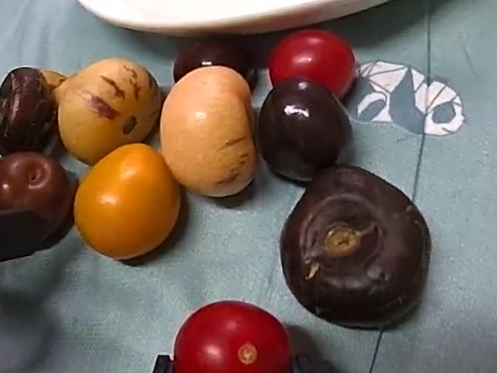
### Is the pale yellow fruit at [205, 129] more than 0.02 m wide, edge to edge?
Yep

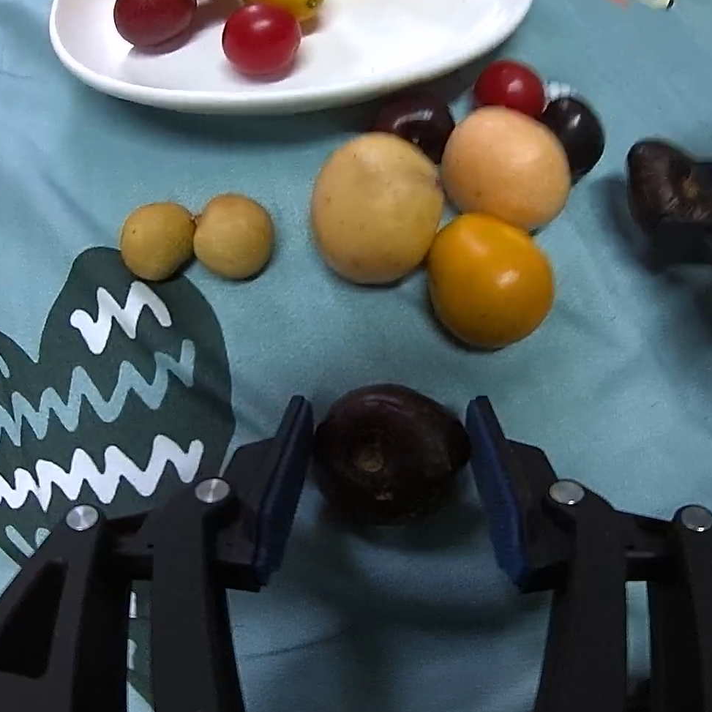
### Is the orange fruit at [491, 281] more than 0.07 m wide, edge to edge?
Nope

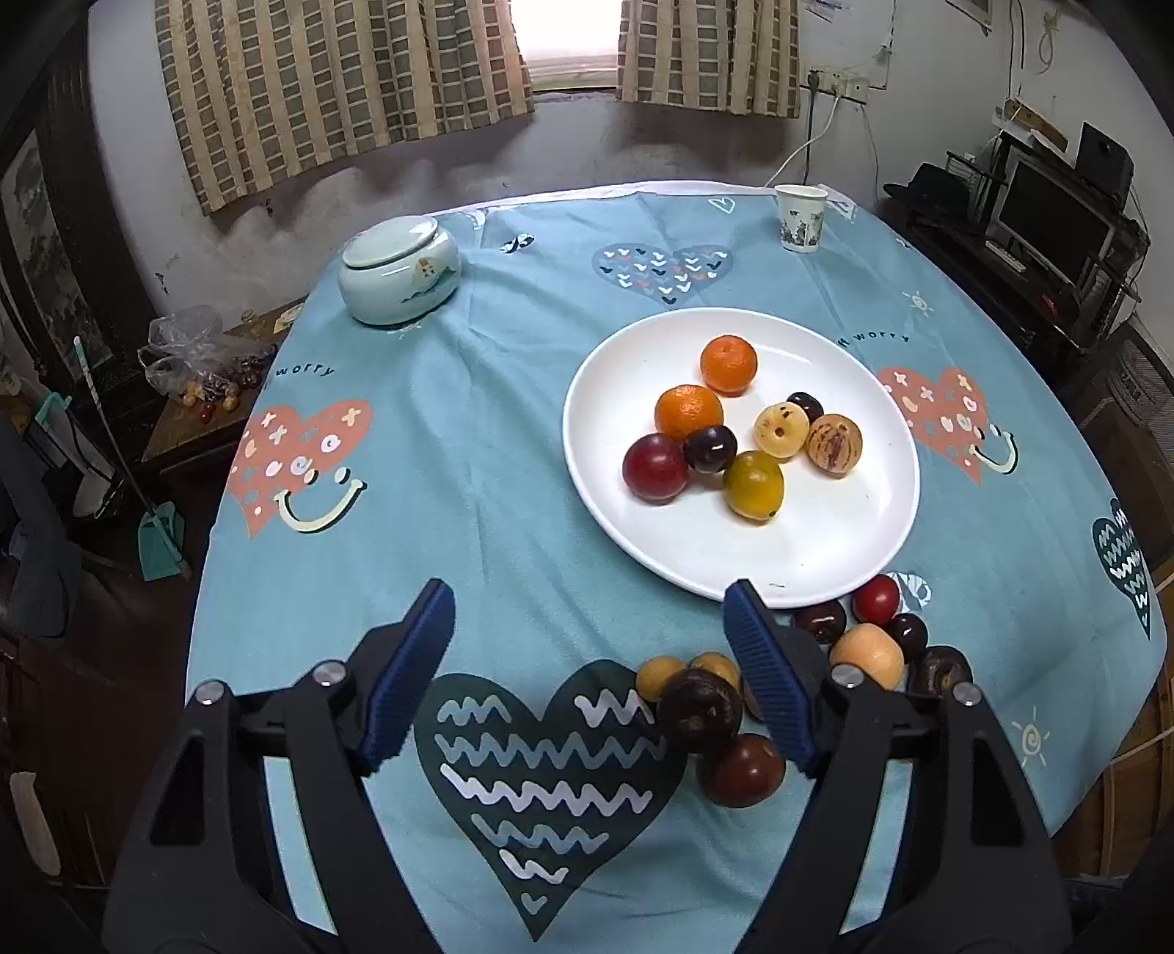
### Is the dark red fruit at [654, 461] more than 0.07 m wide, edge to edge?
Nope

